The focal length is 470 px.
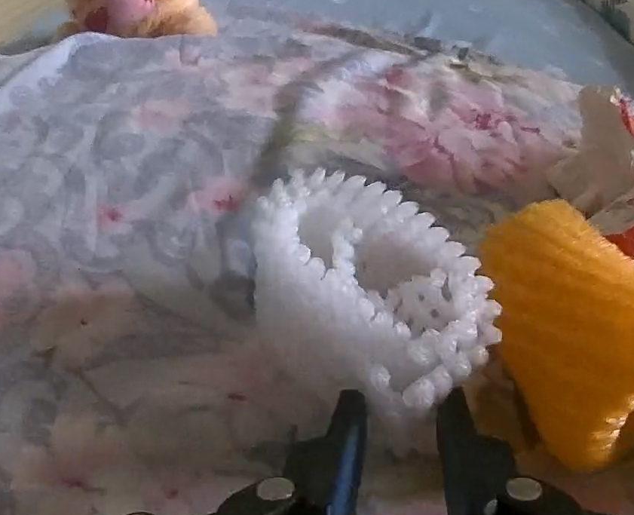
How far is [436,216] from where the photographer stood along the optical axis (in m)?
0.208

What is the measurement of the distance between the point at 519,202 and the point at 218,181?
0.150m

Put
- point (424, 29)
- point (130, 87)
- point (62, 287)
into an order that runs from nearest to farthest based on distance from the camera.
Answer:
point (62, 287), point (130, 87), point (424, 29)

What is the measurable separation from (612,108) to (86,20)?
1.475 ft

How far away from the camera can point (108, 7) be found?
1.194 feet

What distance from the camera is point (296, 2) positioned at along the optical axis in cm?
70.1

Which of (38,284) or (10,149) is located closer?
(38,284)

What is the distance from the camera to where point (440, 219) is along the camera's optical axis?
0.676ft

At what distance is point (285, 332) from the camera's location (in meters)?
0.128

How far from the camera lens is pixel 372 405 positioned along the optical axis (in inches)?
4.45

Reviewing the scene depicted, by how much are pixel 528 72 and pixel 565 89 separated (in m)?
0.036

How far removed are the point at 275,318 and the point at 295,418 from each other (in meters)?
0.034

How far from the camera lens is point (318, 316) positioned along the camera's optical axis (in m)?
0.114

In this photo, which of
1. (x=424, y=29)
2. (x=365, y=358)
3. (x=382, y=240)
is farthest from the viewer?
(x=424, y=29)

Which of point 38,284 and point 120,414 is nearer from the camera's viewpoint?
point 120,414

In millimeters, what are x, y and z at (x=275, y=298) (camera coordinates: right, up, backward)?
(-11, -11, -124)

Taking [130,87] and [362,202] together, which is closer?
[362,202]

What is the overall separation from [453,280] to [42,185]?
221mm

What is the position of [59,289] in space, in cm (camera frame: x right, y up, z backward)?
(-10.8, -1.1, -17.3)

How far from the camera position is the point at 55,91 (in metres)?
0.301

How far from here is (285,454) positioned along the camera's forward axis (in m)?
0.130

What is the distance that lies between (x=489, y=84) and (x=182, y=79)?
22.5 cm

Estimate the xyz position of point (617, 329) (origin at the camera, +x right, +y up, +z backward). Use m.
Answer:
(0.071, -0.017, -0.094)
